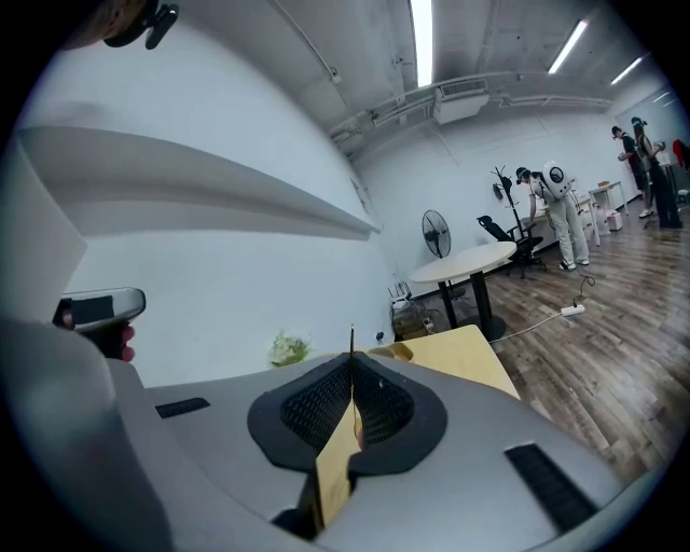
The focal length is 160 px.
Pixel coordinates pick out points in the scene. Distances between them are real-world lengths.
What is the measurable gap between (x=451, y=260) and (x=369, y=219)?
119.5cm

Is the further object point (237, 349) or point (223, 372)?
point (237, 349)

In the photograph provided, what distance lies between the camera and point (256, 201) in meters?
0.615

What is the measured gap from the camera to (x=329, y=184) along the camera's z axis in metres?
1.123

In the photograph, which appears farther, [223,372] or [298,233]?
[298,233]

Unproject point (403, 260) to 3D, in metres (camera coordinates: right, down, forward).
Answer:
(0.988, -0.238, 2.848)

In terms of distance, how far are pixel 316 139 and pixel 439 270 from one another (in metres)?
1.676

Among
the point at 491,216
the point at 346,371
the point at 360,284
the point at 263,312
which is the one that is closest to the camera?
the point at 346,371

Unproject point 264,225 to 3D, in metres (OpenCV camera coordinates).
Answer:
(-0.361, -0.205, 0.637)

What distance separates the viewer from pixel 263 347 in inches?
17.97

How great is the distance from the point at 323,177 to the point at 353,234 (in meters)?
0.804

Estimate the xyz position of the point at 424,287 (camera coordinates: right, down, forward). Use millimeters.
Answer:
(1384, 254, 2835)

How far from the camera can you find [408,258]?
281.3 centimetres

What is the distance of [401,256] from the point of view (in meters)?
2.850

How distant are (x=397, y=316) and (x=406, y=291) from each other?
64.8cm

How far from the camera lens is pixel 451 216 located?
241.2 cm

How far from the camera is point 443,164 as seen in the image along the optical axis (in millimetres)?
2284

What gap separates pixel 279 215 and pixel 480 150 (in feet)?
11.353

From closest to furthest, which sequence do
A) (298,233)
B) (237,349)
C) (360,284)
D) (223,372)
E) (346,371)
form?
(346,371) → (223,372) → (237,349) → (298,233) → (360,284)

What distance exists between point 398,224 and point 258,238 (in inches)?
103.70

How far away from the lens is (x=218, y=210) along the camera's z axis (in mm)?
444

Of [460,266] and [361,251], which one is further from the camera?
[361,251]

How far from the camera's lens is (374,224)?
248.1cm
